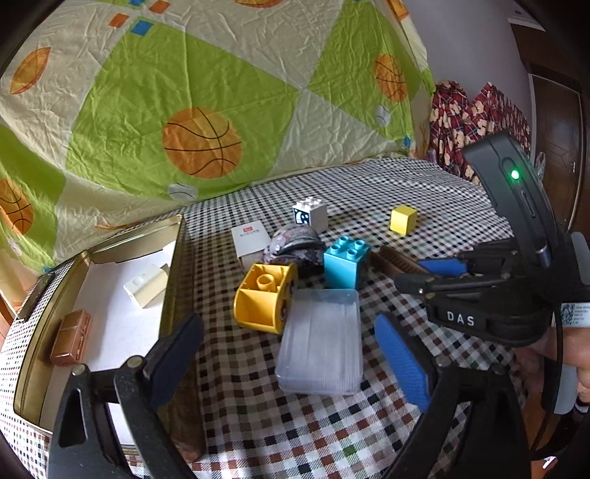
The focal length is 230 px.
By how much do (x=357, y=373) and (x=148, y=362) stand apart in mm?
111

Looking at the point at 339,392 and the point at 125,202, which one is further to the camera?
the point at 125,202

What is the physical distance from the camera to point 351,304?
6.29 inches

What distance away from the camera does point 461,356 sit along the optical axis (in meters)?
0.12

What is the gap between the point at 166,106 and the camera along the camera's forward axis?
0.31 meters

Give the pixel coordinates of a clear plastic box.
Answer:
(320,342)

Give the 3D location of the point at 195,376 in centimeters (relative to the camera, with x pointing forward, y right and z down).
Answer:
(14.0, -7.0, 9.3)

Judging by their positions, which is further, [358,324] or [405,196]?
[405,196]

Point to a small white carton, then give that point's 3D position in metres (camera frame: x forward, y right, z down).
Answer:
(250,240), at (0.247, -0.042, -0.013)

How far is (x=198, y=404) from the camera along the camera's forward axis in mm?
120

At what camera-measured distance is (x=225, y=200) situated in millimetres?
450

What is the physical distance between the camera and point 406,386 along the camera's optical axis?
68 mm

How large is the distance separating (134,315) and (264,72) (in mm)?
480

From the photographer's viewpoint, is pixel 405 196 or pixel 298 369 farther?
pixel 405 196

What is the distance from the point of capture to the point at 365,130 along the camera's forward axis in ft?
1.68

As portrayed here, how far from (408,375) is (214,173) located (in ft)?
1.50

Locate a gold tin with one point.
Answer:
[173, 254]

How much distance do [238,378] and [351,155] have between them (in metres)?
0.56

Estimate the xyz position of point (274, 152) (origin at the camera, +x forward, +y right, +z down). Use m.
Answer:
(0.455, -0.031, -0.216)

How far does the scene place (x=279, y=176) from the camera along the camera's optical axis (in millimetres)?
499
